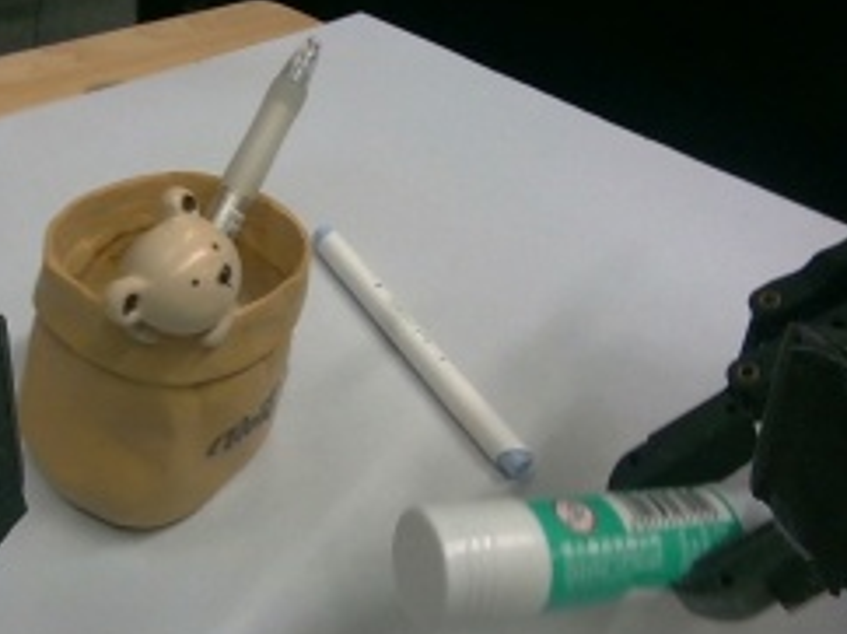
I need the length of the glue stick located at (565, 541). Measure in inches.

3 in

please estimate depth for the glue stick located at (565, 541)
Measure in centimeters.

16 cm

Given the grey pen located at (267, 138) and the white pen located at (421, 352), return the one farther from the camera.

the white pen

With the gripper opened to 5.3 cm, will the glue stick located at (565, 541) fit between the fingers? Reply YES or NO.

YES

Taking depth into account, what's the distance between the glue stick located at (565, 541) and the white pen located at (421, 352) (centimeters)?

14 cm

